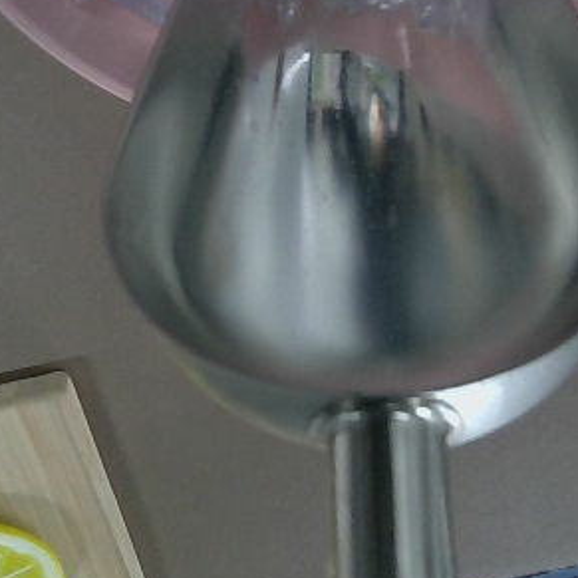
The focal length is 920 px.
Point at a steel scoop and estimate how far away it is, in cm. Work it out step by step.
Position in the image: (376, 211)
Edges: (107, 212), (567, 373)
Size in the image = √((567 − 107)² + (373 − 212)²) = 487 px
Real size ≈ 6.8 cm
Distance = focal length × real size / size in the image = 920 × 6.8 / 487 = 12.8 cm
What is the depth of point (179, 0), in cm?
14.7
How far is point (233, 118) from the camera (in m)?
0.132
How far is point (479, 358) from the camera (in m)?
0.118
